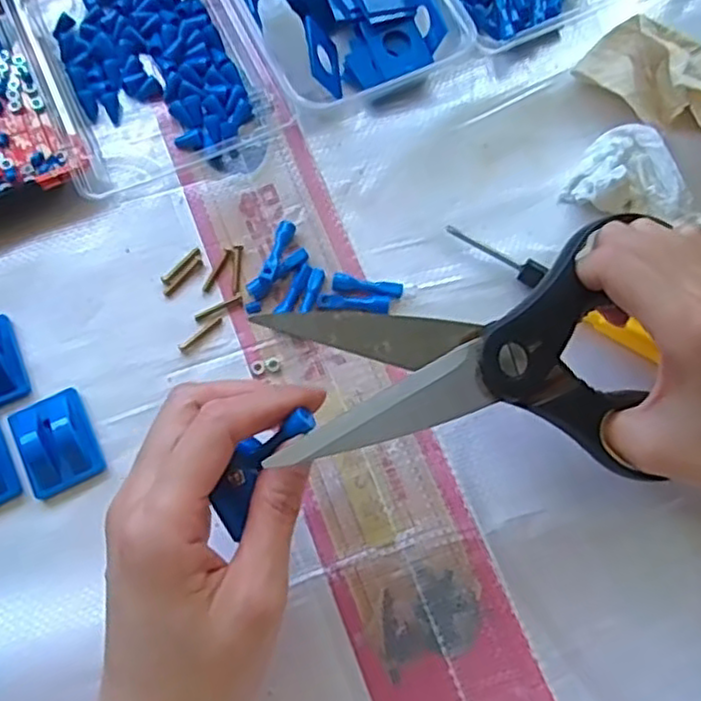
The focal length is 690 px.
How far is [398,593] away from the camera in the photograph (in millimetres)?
329

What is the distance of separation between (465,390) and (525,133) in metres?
0.194

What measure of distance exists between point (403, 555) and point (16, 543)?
0.180 metres

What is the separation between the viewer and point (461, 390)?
0.278 m

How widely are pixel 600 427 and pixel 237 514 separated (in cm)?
15.7

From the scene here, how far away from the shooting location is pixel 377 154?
0.390 m

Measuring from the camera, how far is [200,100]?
1.277 feet

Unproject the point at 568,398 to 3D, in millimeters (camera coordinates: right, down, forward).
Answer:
(93, 20, 300)

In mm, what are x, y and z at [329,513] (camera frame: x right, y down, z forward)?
(-10, 76, 338)

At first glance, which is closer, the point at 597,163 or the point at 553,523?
the point at 553,523

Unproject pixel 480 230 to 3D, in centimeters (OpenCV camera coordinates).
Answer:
(7.2, -6.7, 38.0)

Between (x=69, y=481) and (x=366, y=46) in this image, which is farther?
(x=366, y=46)

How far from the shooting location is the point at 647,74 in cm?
39.7

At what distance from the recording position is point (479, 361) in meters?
0.280

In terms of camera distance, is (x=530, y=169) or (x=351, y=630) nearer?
(x=351, y=630)

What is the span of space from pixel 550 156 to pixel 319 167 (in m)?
0.134

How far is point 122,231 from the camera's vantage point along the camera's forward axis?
14.53 inches

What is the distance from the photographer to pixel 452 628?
1.071 ft

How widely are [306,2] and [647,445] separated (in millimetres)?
305

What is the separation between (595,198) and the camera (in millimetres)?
370

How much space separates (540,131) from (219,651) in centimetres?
31.8
